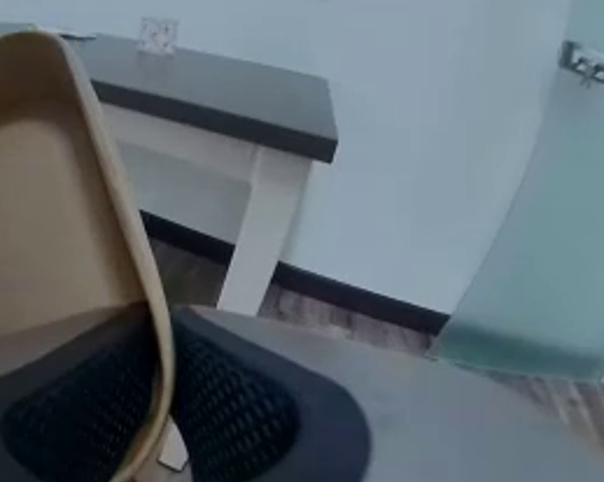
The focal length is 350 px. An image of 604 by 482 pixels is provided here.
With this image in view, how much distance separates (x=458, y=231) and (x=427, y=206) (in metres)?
0.156

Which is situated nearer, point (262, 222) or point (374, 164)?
point (262, 222)

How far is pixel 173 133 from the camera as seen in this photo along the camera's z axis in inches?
14.81

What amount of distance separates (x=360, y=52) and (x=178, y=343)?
47.07 inches

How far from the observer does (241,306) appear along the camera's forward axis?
0.492m

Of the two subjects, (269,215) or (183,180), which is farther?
(183,180)

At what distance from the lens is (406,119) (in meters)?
1.186

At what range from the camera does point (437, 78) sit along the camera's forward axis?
111.7 cm

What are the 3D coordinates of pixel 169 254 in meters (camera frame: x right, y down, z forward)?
(-0.531, 0.076, 1.422)

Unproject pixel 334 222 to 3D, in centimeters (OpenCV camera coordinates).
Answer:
(11.9, -6.6, 137.2)

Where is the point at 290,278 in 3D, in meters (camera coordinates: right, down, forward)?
(-0.044, 0.148, 1.499)

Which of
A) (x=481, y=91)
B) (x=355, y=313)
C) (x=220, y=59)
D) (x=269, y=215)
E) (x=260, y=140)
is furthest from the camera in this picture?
(x=355, y=313)

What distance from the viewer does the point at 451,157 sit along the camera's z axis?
1.237 meters

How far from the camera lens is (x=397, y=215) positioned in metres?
1.349

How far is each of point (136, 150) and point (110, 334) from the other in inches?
54.56

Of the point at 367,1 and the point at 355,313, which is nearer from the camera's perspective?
the point at 367,1

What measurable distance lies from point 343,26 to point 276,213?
0.922m

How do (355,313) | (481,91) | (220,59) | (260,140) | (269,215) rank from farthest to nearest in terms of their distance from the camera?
(355,313)
(481,91)
(220,59)
(269,215)
(260,140)

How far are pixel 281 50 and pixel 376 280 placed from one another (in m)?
0.927

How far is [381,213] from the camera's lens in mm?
1348

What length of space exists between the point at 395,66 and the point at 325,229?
61.7cm

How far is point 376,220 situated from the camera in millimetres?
1360

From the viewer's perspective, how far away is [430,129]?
1.198 m
